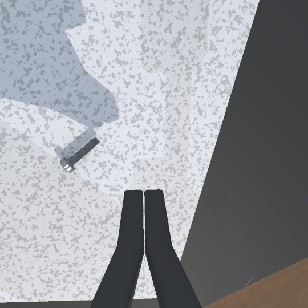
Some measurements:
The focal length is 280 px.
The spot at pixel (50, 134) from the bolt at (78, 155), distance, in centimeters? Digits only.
2
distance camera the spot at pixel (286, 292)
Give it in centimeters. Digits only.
171
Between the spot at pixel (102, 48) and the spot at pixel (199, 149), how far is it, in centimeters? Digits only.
9
